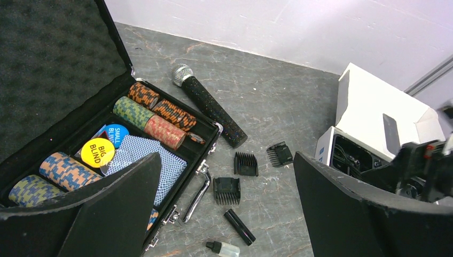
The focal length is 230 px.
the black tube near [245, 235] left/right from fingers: right 2.9 cm
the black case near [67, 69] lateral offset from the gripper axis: left 25.4 cm
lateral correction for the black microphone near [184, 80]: left
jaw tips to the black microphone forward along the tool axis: 32.5 cm
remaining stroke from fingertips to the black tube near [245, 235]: 2.9 cm
